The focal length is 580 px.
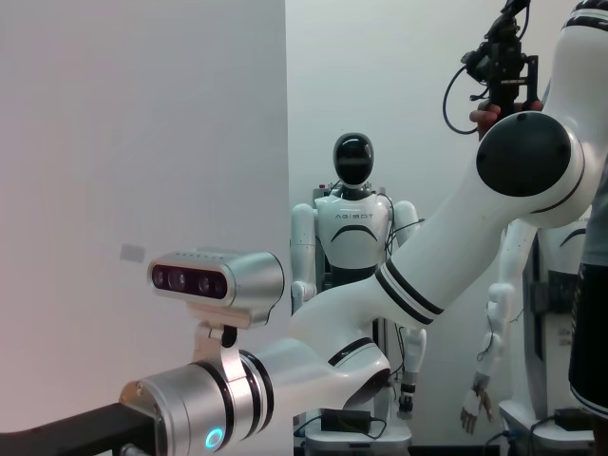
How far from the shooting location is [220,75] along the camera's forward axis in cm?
75.0

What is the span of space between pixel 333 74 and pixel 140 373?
2.242 m

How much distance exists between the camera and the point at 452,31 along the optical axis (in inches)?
108.17

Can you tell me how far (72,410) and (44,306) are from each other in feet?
0.451

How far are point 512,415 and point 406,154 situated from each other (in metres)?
1.284

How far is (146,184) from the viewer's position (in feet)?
2.454

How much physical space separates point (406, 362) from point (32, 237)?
5.894 feet

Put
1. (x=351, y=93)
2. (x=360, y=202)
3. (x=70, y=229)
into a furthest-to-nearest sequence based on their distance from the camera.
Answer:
(x=351, y=93)
(x=360, y=202)
(x=70, y=229)

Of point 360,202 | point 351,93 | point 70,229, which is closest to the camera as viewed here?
point 70,229

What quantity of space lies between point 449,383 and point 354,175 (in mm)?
1252

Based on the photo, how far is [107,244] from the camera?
2.449 ft

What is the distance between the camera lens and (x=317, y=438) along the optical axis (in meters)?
2.314

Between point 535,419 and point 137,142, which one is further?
point 535,419

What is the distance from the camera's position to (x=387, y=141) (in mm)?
2763

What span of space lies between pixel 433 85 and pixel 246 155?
7.261 feet

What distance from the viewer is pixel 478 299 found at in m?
2.845

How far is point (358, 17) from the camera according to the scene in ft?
9.016

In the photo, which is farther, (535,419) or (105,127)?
(535,419)

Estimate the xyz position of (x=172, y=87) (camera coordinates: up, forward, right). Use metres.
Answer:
(0.184, 0.750, -0.162)

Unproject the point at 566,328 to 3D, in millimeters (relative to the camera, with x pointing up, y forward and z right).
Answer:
(-421, 2504, 1152)

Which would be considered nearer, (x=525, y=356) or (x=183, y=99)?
(x=183, y=99)

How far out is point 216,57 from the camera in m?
0.750

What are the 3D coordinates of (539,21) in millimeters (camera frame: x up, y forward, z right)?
(977, 2729, 1126)
